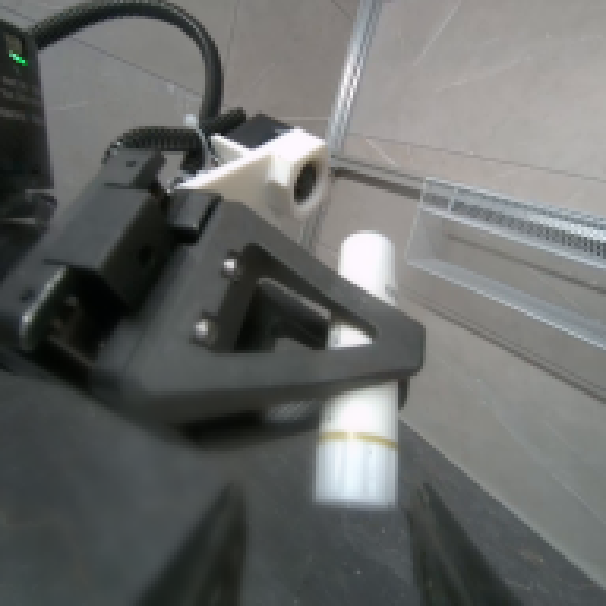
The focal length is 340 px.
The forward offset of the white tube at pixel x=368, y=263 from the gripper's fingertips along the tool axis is 6 cm.
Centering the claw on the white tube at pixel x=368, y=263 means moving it 2 cm right and 4 cm up.
